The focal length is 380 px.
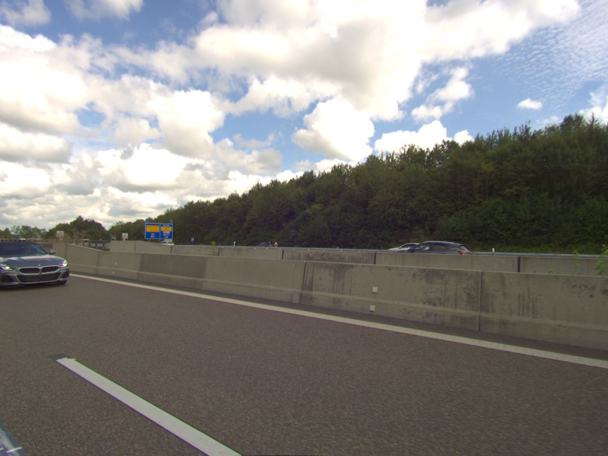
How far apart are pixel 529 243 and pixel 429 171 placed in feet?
70.7

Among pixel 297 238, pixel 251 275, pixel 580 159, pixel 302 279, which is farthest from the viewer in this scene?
pixel 297 238

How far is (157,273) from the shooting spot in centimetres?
1170

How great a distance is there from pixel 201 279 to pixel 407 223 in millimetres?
52098

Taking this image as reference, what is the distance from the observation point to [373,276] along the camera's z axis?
7134 millimetres

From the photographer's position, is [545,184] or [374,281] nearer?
[374,281]

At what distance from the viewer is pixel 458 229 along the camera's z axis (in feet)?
162

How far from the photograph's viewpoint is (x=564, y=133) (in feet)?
159

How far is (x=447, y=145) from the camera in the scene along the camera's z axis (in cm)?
6817

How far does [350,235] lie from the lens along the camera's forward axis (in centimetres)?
6315

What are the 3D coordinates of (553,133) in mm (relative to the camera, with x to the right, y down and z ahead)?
(31221, -11485, 49145)

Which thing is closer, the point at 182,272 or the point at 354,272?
the point at 354,272

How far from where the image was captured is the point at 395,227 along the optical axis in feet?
196

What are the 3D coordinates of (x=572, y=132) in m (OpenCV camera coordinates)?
(33.40, -11.53, 48.99)

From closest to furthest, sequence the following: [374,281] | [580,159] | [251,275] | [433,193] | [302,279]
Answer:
[374,281] → [302,279] → [251,275] → [580,159] → [433,193]

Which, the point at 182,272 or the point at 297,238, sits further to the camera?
the point at 297,238

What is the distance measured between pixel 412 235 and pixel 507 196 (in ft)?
42.4

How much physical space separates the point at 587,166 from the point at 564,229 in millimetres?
7254

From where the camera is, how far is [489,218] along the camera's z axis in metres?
46.9

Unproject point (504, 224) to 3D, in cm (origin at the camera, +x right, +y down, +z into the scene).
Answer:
(2340, -47, 4560)

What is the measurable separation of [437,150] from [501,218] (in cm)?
2542

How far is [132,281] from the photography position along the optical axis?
12.1 metres

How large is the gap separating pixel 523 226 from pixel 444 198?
12.6 meters
